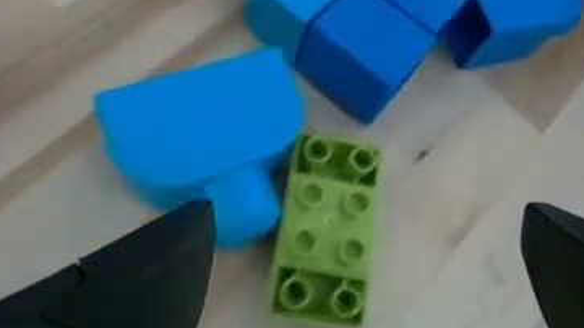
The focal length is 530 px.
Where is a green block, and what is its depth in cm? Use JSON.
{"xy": [328, 224], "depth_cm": 17.5}
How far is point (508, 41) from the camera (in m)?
0.222
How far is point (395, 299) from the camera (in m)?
0.191
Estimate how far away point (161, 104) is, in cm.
16.7
